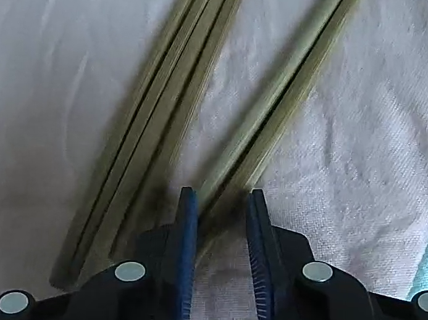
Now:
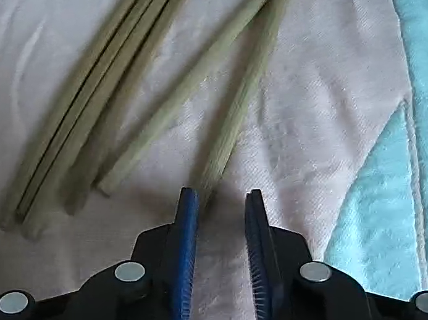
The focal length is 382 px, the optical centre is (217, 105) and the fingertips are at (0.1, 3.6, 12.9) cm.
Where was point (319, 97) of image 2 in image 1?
[395, 127]
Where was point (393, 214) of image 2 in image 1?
out of view
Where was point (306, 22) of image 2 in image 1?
[375, 29]
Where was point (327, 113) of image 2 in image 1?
[405, 147]
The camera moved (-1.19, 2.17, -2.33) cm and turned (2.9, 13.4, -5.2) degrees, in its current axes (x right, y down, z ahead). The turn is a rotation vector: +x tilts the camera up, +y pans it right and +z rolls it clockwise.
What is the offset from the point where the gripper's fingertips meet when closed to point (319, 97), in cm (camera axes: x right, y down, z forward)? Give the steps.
Match in image 1: (395, 127)
Lens distortion: large, but it mostly cancels out here
With the camera's turn undone = (395, 127) rotated by (-2.9, -13.4, 5.2) degrees = (293, 155)
Disparity in y = 155 − 97 = 58 px
Pixels from centre = 155 − 105 = 50 px
Depth = (focal length × move down − pixels from centre × move ahead) / disparity = (382 × 2.17 − 50 × (-2.33)) / 58 = (828.94 − (-116.5)) / 58 = 945.44 / 58 = 16.3 cm
Right of the camera ≈ 4.5 cm
Down from the camera ≈ -0.4 cm
From the fingertips = (right, down, depth) − fingertips = (4.5, -0.4, 16.3) − (0.1, 3.6, 12.9) = (4.4, -4.0, 3.4) cm
Would the fingertips close on that exact spot? no
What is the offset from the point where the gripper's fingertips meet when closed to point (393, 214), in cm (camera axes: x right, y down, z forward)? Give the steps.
Match in image 1: out of view, so can't triangulate
Depth ≈ 12.6 cm
Right of the camera ≈ 6.5 cm
Down from the camera ≈ 4.0 cm
From the fingertips = (right, down, depth) − fingertips = (6.5, 4.0, 12.6) − (0.1, 3.6, 12.9) = (6.4, 0.4, -0.3) cm
Would the fingertips close on that exact spot? no
